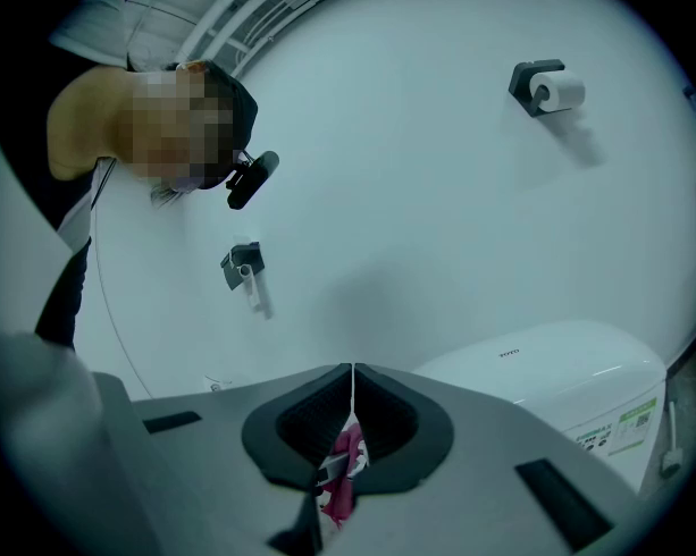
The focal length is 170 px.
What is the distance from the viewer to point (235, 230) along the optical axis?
2.414ft

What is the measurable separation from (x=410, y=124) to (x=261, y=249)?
0.648 m

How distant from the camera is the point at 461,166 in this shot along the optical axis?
296 mm

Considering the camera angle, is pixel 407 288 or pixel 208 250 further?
pixel 208 250

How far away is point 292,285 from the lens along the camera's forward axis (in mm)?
579

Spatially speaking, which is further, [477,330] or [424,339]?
[424,339]

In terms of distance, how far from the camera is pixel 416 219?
36.4 centimetres

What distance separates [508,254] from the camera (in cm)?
27.6

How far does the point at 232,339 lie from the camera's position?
92.6cm

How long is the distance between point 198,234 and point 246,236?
85.9 cm

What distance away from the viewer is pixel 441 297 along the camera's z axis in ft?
1.175

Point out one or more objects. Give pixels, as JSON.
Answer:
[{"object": "tank", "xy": [544, 361]}, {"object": "paper holder", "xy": [544, 90]}]

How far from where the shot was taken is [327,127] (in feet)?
1.438

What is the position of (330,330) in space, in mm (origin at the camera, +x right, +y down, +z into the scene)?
(-54, 166, 523)

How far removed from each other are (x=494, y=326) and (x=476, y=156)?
0.385m

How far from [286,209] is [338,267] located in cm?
28.7

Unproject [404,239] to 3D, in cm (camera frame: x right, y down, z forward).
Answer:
(13.3, -9.0, 38.3)

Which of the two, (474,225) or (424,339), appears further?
(424,339)
